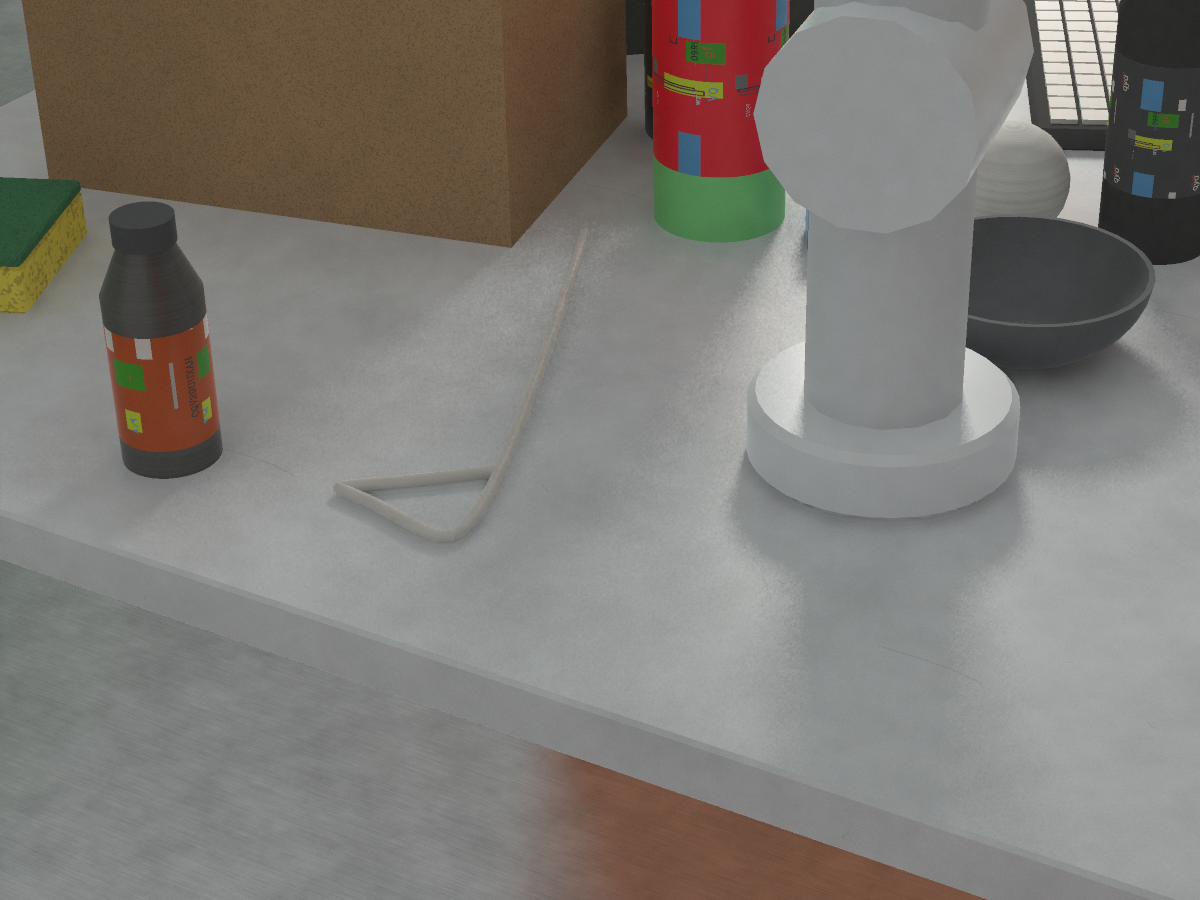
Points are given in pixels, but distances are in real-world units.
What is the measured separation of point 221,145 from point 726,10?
0.311 m

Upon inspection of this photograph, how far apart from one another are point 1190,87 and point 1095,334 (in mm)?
175

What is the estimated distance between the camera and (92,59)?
137.6cm

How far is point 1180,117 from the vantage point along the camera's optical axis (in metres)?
1.262

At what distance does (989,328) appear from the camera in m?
1.163

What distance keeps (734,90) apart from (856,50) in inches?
12.39

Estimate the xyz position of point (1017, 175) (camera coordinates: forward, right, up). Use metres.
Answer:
(1.293, 0.228, 0.150)

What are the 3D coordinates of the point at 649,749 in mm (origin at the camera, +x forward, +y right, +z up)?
(963, 20, -122)

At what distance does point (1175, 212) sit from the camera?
129.1 centimetres

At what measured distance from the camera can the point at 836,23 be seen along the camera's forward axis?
98.2cm

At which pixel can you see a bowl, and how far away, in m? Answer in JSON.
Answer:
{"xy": [1051, 290], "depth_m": 1.260}

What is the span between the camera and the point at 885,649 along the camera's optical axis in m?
1.001

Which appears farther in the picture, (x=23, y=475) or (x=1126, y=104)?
(x=1126, y=104)

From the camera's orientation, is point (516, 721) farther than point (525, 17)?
No

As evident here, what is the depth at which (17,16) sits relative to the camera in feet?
13.469

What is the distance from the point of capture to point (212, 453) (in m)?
1.141

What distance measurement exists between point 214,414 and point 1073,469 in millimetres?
410
